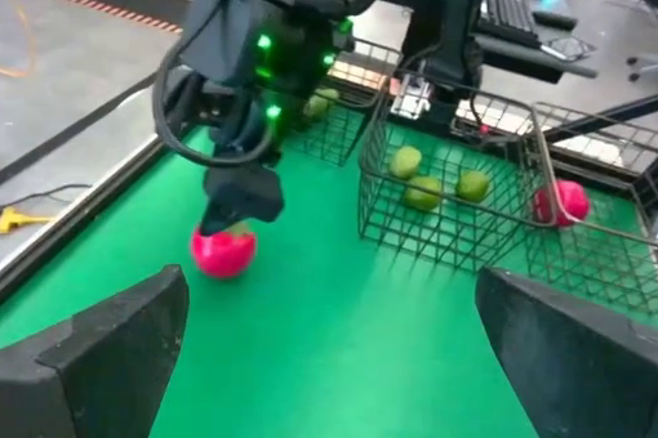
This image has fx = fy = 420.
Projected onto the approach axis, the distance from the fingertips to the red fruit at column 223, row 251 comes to 29.8 centimeters.
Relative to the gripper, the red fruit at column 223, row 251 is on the left.
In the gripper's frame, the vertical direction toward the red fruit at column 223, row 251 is down.
